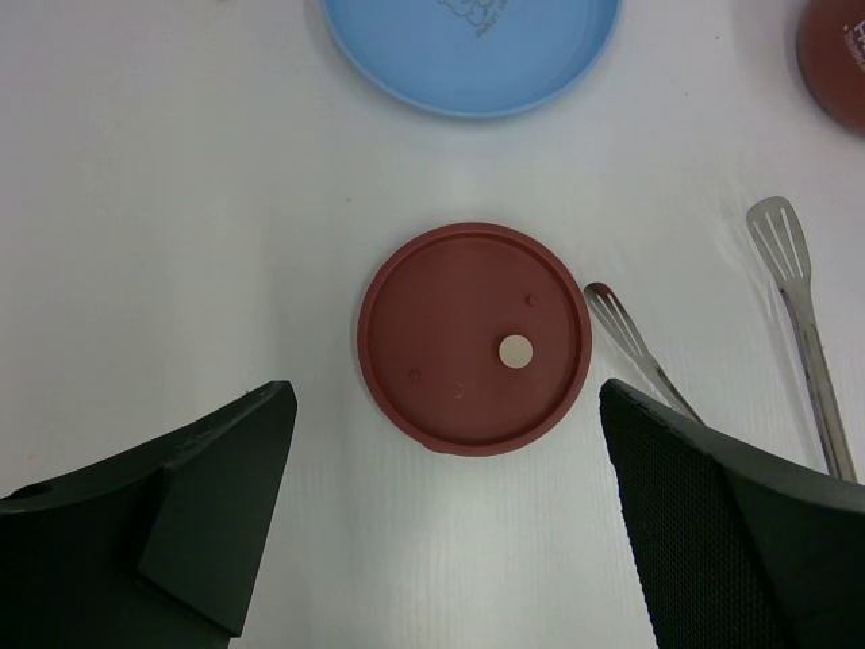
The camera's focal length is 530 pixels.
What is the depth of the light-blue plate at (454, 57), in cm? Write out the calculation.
Real span ≈ 16.1 cm
Edge pixels: (349, 58), (596, 58)
Apparent span = 596 - 349 = 247 px
Depth = focal length × real span / apparent span = 530 × 16.1 / 247 = 34.5 cm
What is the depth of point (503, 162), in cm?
34.9
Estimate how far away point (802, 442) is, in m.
0.337
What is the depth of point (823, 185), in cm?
35.9
